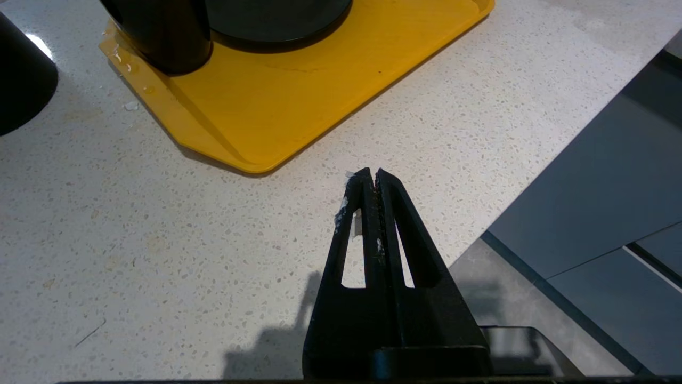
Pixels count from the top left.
For this image, determine the depth of point (377,100). I need it in metres.
Answer:
0.378 meters
Find the depth of the tray @ (299,106). I need it in metres.
Answer:
0.368 meters
what depth is point (35,74) at
I need it in metres.
Answer:
0.359 meters
closer one? point (291,52) / point (45,226)
Answer:
Point (45,226)
Estimate the distance between the camera and point (446,33). I need it in metres.
Answer:
0.421 meters
